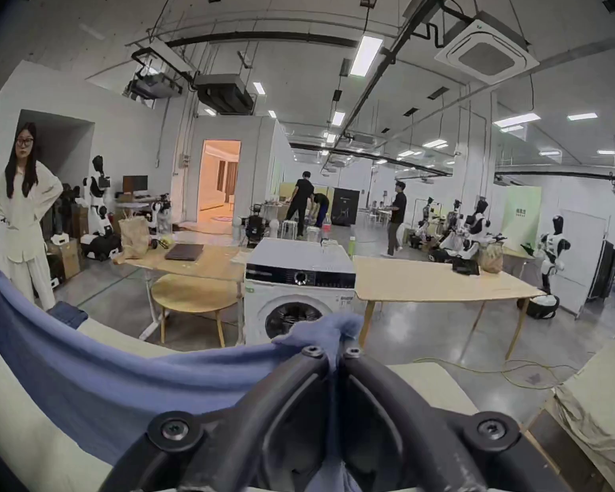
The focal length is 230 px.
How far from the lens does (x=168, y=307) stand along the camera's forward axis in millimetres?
1275

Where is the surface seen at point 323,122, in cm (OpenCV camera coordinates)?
(53.2, -472.3, 777.4)

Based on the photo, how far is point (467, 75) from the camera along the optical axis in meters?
3.832

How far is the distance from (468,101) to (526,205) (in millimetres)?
3741

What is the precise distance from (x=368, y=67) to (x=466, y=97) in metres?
3.141

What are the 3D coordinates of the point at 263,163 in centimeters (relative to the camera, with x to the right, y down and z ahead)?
(-119.5, -214.8, 565.6)

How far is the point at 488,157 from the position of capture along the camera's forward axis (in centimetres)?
461.8

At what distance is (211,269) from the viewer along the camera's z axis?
4.097 ft

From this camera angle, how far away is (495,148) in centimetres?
450.7

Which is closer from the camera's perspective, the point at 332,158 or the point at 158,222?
the point at 158,222

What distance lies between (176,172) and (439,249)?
6696 millimetres

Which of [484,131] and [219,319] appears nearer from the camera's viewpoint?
[219,319]

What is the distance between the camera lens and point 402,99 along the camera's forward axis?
657.6 cm

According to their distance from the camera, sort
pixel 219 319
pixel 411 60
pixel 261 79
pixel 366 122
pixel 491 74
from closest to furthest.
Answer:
pixel 219 319 < pixel 491 74 < pixel 411 60 < pixel 261 79 < pixel 366 122

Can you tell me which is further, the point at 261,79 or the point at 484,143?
the point at 261,79

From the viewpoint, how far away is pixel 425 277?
144.4 centimetres

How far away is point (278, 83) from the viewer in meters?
6.727

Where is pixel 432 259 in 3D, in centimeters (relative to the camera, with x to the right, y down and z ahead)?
(287.2, 31.9, 465.3)

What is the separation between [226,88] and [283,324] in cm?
498.6

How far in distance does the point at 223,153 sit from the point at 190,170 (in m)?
1.203

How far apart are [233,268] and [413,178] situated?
7.431m

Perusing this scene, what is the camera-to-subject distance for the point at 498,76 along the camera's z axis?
165.6 cm

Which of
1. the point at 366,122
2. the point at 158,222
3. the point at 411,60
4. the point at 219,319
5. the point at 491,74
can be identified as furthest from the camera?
the point at 366,122
